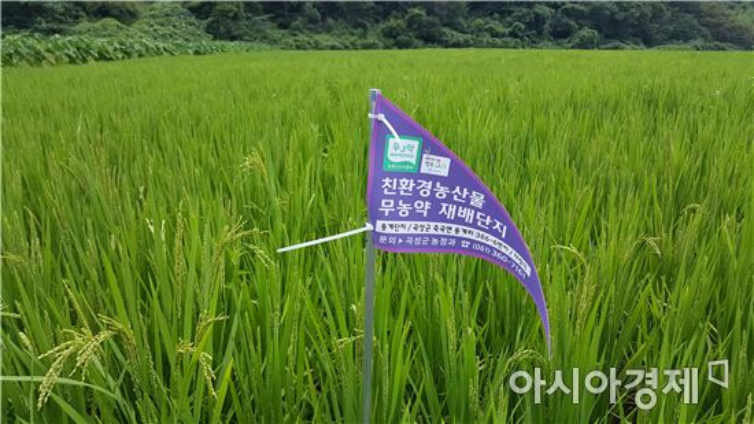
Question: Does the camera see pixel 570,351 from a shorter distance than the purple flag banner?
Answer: No

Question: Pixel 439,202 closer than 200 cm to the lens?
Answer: Yes

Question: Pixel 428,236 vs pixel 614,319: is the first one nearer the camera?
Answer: Yes

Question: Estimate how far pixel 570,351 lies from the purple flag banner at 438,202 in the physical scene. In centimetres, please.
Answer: 40.5 cm

